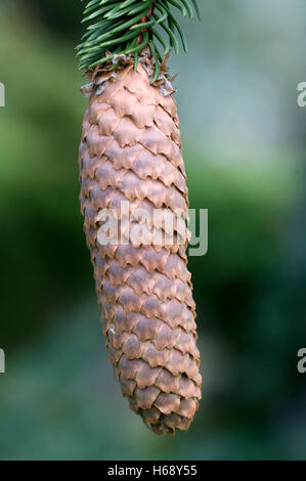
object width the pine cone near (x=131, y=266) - 33 millimetres
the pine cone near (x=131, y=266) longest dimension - 130 millimetres
